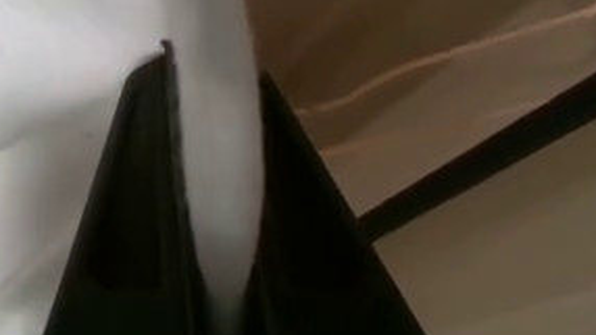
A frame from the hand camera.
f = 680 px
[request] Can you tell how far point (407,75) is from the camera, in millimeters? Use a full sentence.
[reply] The camera sees point (407,75) at a depth of 684 mm.
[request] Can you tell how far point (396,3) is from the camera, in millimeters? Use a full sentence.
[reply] The camera sees point (396,3) at a depth of 635 mm.
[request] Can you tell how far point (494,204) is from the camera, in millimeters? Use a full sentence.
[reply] The camera sees point (494,204) at a depth of 730 mm.
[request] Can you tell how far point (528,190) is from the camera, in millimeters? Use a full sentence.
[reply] The camera sees point (528,190) at a depth of 701 mm.
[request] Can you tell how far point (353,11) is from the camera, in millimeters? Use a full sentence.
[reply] The camera sees point (353,11) at a depth of 662 mm.
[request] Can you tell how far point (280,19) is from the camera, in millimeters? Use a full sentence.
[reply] The camera sees point (280,19) at a depth of 706 mm.
